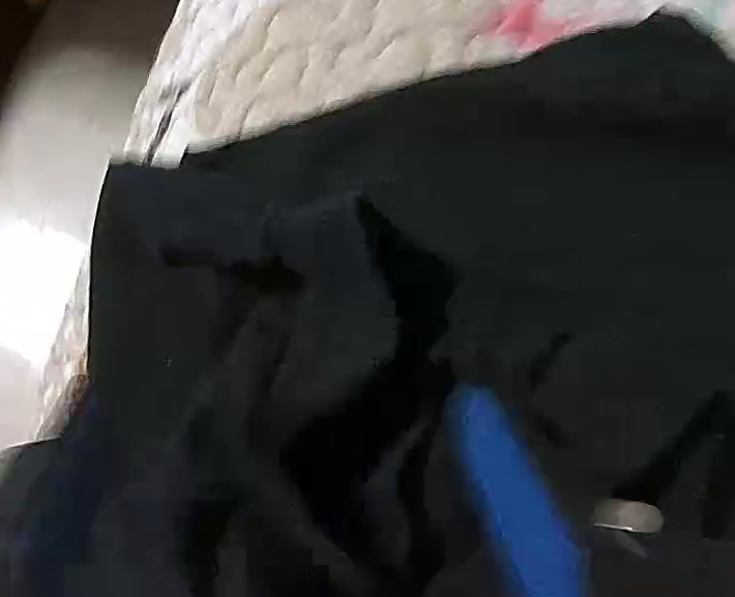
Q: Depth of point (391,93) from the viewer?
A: 18.0 centimetres or so.
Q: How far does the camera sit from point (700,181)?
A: Looks like 14.2 centimetres.
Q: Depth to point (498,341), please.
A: About 14.7 centimetres from the camera.
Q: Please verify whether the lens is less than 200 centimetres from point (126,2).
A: Yes.
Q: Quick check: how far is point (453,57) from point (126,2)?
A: Roughly 95.2 centimetres.
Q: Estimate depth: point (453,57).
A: Maybe 18.3 centimetres.
